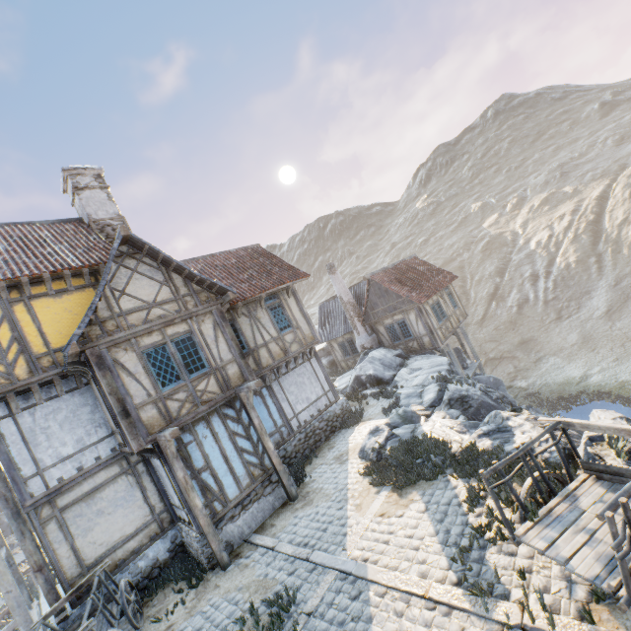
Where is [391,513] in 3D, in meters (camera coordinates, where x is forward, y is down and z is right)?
(7.59, 4.75, 1.84)

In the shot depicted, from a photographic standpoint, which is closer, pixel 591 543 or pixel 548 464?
pixel 591 543

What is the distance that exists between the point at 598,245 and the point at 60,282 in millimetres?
50020

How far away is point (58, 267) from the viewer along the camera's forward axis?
9.85m

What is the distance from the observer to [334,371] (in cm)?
2747

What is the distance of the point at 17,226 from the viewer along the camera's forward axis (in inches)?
450

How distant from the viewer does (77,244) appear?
37.4ft

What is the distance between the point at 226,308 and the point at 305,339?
4.34 m

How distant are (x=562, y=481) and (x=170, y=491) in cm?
1038

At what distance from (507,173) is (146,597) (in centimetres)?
9583

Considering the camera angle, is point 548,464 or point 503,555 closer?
point 503,555

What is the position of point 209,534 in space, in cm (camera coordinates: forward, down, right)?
(857, 596, -288)

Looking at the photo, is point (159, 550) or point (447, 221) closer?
point (159, 550)

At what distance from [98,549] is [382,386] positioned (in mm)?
12263

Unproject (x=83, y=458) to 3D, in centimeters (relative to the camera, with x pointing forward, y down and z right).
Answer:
(948, 431, -697)

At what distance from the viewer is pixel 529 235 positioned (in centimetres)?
4828

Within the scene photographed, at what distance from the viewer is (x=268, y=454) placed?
33.8 ft

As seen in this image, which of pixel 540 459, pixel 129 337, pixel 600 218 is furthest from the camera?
pixel 600 218

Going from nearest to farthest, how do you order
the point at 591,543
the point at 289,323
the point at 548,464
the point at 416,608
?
the point at 591,543 < the point at 416,608 < the point at 548,464 < the point at 289,323

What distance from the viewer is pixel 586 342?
29.2 meters

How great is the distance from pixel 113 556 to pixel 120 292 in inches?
304

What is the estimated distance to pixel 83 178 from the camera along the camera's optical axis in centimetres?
1281

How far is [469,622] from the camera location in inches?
182
